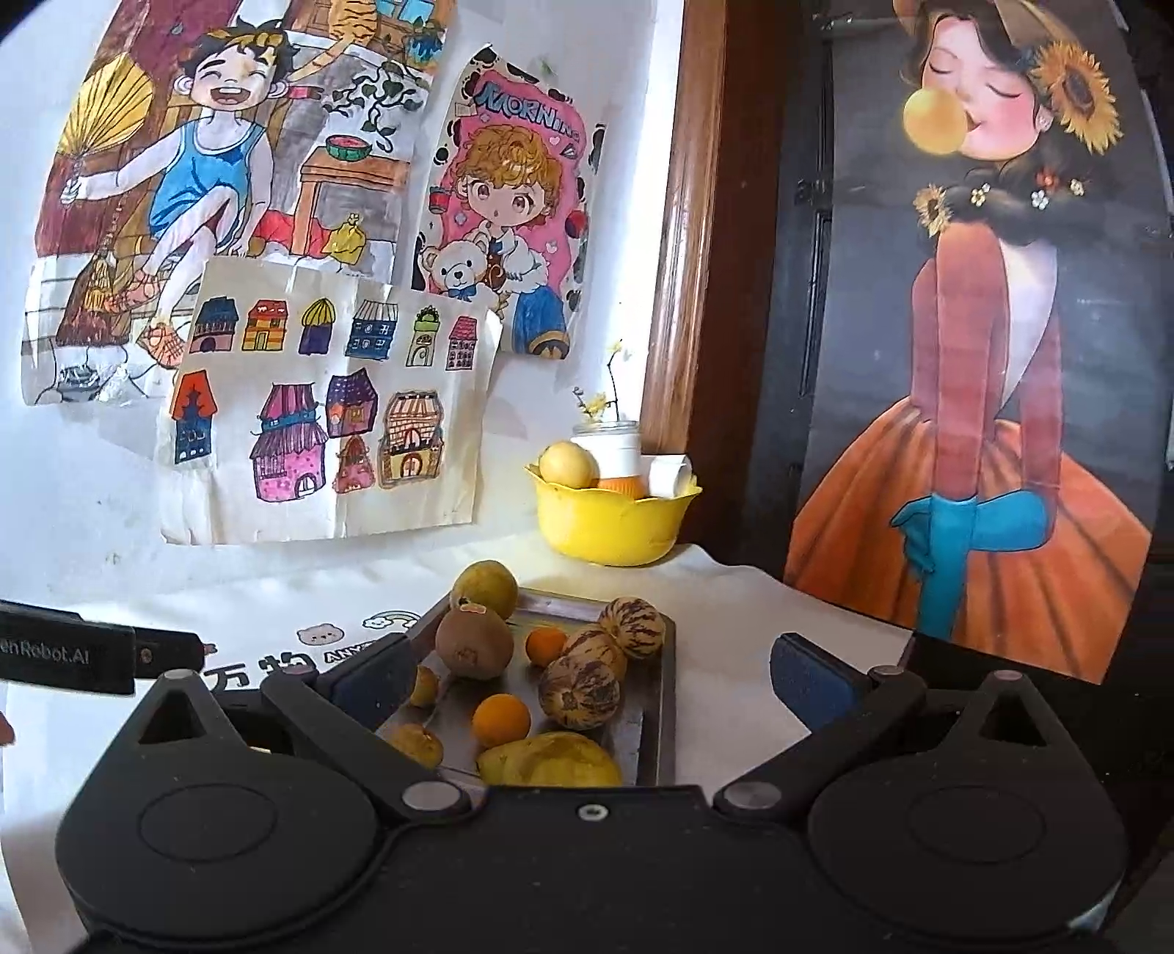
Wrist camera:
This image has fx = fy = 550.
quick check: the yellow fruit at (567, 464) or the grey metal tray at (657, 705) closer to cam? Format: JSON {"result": "grey metal tray"}
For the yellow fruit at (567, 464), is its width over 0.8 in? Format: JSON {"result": true}
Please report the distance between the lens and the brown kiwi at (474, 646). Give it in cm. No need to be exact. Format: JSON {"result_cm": 35}
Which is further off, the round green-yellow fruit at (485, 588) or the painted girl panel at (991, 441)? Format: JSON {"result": "painted girl panel"}
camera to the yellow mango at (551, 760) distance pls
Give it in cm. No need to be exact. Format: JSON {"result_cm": 23}
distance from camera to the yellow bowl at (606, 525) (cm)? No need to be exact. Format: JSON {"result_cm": 59}
